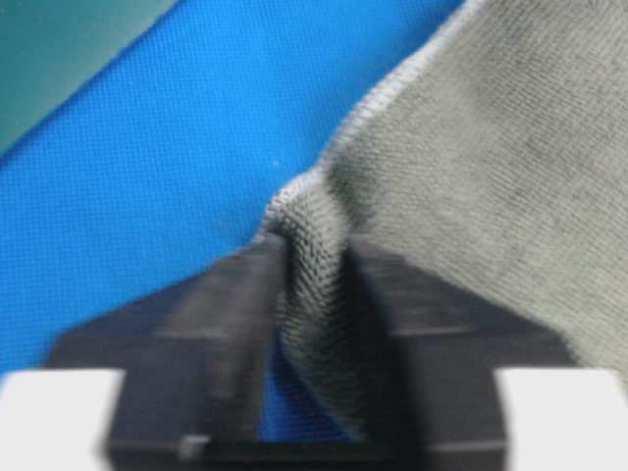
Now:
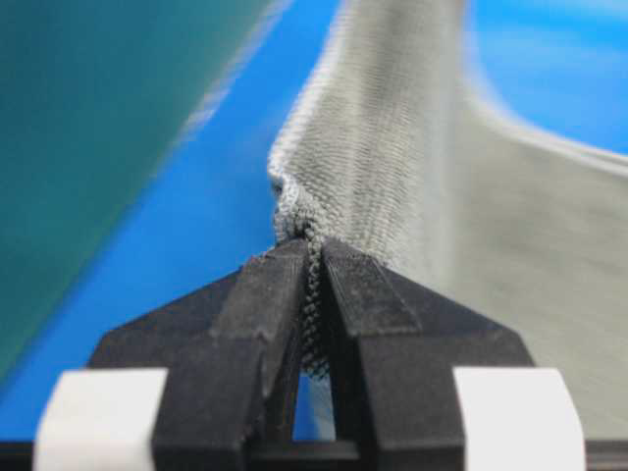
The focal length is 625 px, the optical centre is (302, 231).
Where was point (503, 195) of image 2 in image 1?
out of view
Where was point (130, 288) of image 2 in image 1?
[185, 74]
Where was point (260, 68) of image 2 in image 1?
out of view
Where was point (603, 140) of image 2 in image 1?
out of view
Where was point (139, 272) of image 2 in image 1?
[209, 45]
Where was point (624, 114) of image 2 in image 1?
out of view
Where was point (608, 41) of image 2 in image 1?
out of view
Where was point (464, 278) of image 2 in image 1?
out of view
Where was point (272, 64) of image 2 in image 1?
out of view
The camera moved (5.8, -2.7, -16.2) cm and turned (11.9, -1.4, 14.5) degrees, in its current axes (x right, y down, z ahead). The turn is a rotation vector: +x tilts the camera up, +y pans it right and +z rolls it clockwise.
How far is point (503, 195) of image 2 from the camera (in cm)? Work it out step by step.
In image 1: out of view, so can't triangulate
Depth ~ 30.9 cm
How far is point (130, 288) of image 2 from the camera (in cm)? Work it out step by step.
In image 1: (185, 74)
Lens distortion: small
Without the rotation = (185, 74) rotated by (-11.9, 1.4, -14.5) degrees = (185, 237)
Shift in x = 185 - 130 = 55 px
Pixels from centre = 185 - 302 = -117 px
Depth = (focal length * move right - pixels from centre * move ahead) / shift = (625 * 5.8 - (-117) * (-16.2)) / 55 = (3625 - 1895.4) / 55 = 1729.6 / 55 = 31.4 cm
